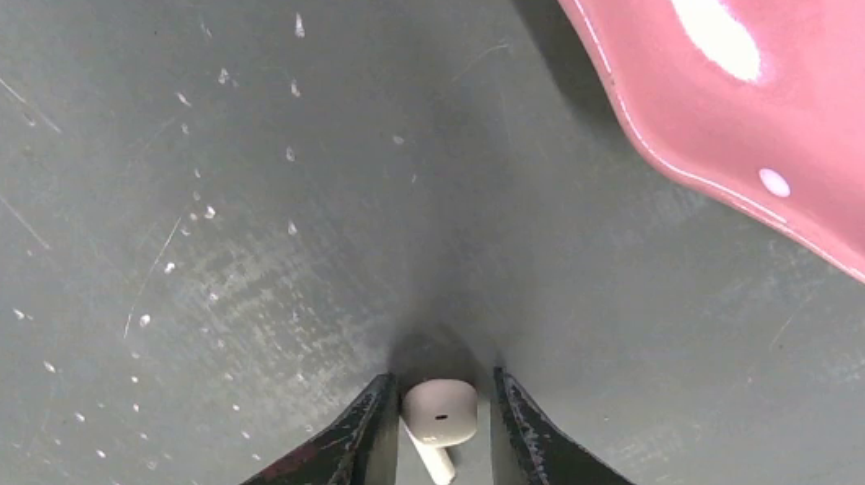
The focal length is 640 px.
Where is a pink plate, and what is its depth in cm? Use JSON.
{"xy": [784, 51], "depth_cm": 10.6}
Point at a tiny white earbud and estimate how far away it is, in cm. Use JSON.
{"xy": [440, 407], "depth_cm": 14.1}
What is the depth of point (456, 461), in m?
0.161
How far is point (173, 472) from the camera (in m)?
0.169
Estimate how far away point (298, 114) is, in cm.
12.6
